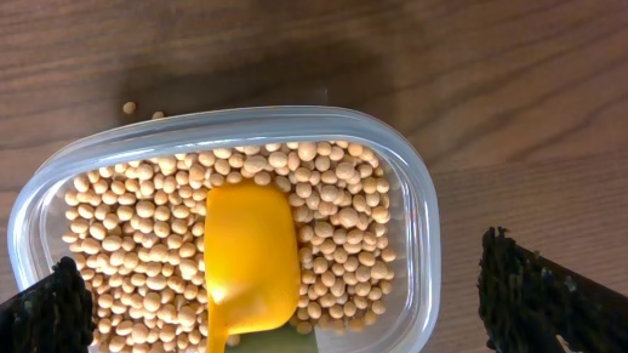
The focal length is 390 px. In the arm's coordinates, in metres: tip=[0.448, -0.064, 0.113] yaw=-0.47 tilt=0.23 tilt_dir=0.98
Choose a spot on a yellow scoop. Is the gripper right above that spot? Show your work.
Yellow scoop: pixel (252, 266)
Going straight down, the gripper lands at: (265, 197)
Error right in the picture ~ -0.005 m
Error up in the picture ~ -0.025 m
Picture right, in the arm's axes = (cos(yaw), sin(yaw)) = (cos(-0.47), sin(-0.47)) = (0.892, -0.453)
Picture up, in the arm's axes = (-sin(yaw), cos(yaw)) = (0.453, 0.892)
Move = error right * picture right + error up * picture up = -0.005 * (0.892, -0.453) + (-0.025) * (0.453, 0.892) = (-0.016, -0.020) m
New position = tip + move = (0.448, -0.064) + (-0.016, -0.020) = (0.432, -0.084) m
Length of the move = sqrt((-0.016)**2 + (-0.020)**2) = 0.026 m
Lined up (within 0.02 m)? 0.026 >= 0.02, so no
